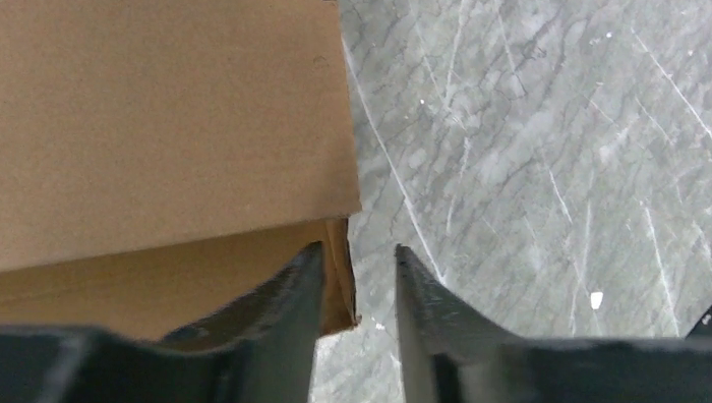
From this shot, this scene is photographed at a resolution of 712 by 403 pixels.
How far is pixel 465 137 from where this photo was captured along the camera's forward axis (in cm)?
20.4

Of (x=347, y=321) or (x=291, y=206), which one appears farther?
(x=347, y=321)

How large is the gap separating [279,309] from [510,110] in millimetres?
163

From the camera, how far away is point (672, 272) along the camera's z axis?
24.8 centimetres

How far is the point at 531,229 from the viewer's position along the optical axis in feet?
0.72

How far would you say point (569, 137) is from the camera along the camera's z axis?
218mm

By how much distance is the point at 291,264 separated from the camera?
0.12 meters

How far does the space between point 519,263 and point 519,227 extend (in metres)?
0.02

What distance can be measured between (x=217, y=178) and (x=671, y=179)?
247 mm

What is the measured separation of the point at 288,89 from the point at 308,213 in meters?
0.03

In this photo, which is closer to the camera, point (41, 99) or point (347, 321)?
point (41, 99)

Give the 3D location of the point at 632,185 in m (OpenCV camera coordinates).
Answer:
(0.151, -0.009, 0.232)

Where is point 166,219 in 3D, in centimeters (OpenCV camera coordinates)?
(-4.9, 0.5, 11.6)

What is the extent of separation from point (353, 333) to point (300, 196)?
0.338 feet

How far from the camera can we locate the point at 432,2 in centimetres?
19.2

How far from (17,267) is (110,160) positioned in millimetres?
34

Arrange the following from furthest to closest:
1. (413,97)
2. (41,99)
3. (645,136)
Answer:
(645,136)
(413,97)
(41,99)

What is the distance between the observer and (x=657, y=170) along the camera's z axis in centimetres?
23.5

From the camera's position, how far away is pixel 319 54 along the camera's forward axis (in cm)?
12.0

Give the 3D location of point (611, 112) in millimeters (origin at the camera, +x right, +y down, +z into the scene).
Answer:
(134, -47, 222)

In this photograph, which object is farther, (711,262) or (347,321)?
(711,262)

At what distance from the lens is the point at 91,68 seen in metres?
0.11

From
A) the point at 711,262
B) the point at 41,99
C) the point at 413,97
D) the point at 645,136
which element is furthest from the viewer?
the point at 711,262
